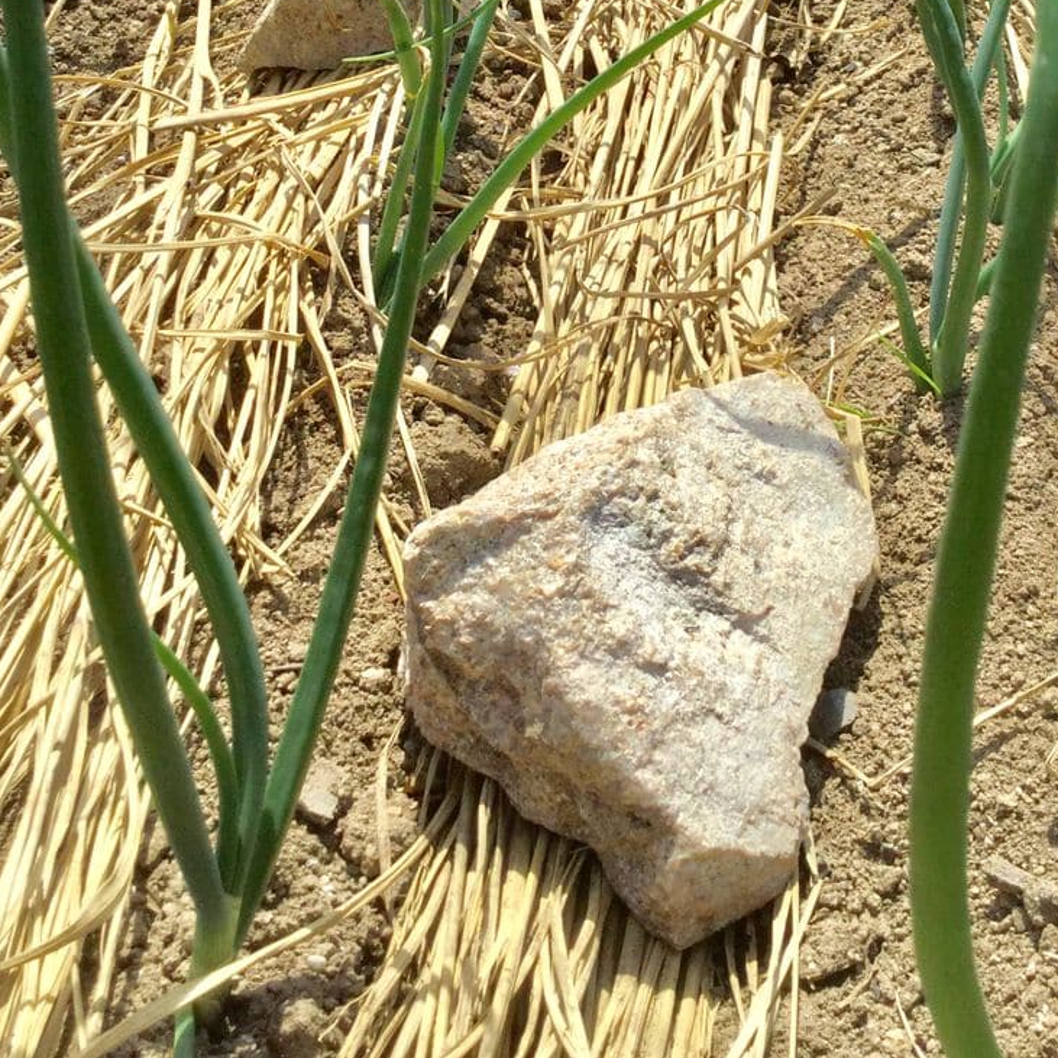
Relative to the camera, the small triangular rock seen at (650,640) sits at a depth of seventy centimetres.
The physical width of the small triangular rock seen at (650,640) comes out to fourteen centimetres.
